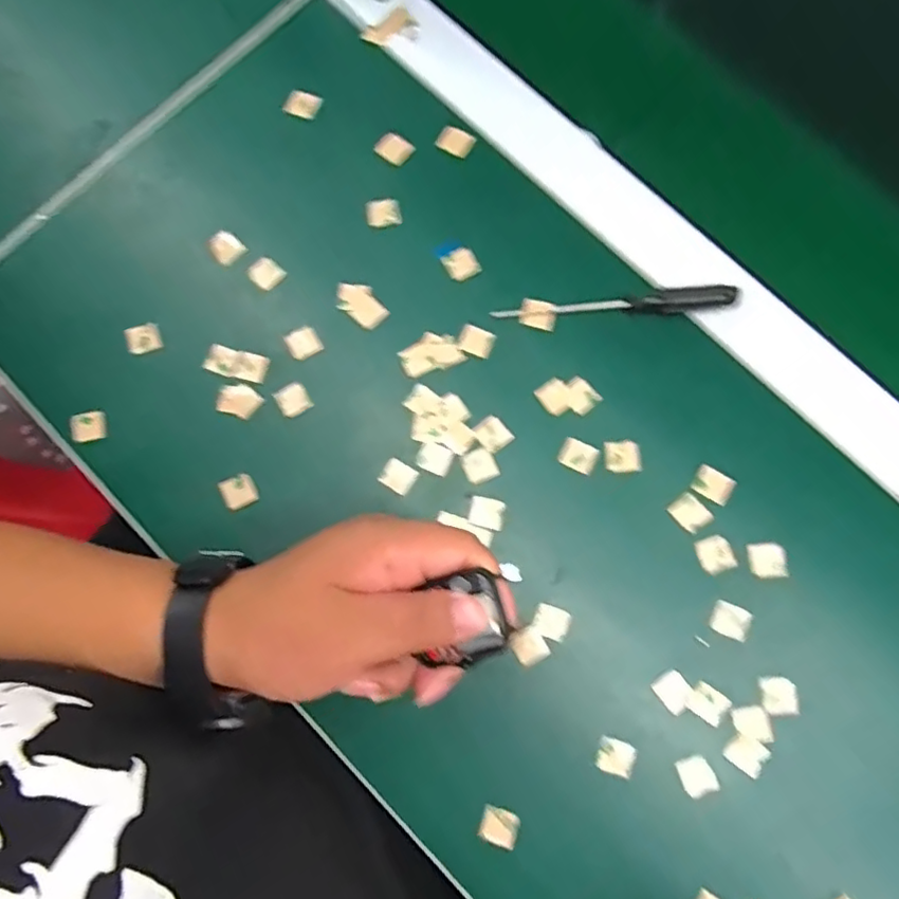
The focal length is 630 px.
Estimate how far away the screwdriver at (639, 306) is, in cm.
34.8
